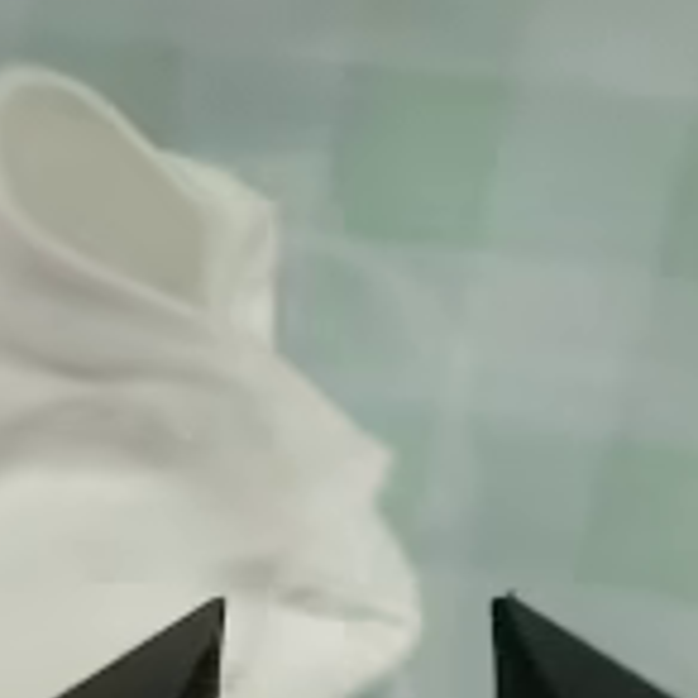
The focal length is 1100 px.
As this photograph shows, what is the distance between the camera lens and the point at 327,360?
278mm

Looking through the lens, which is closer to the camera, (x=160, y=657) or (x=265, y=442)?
(x=160, y=657)

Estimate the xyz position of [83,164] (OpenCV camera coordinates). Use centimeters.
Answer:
(-6.6, -4.6, 27.5)

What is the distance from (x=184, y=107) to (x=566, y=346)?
11.0 centimetres

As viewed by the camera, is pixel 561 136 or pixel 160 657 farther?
pixel 561 136

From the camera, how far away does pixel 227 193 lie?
275 millimetres

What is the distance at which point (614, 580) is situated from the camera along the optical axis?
27.6 cm

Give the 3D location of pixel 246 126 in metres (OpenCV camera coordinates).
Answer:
(-0.025, -0.054, 0.270)

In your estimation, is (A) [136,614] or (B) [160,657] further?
(A) [136,614]

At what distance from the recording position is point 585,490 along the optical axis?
27.3cm

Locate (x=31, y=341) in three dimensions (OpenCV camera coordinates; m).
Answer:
(-0.081, -0.002, 0.280)

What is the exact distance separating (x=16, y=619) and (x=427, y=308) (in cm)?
14.1

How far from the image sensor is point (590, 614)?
0.913 feet

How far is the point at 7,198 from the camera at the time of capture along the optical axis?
274 millimetres

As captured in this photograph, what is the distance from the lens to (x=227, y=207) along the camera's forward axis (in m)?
0.275

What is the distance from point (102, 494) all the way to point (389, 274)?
96 millimetres

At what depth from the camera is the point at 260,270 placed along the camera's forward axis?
0.908 feet

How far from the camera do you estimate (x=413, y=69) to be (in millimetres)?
261

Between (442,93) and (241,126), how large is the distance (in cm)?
4.9

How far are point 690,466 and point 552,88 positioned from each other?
0.097 m
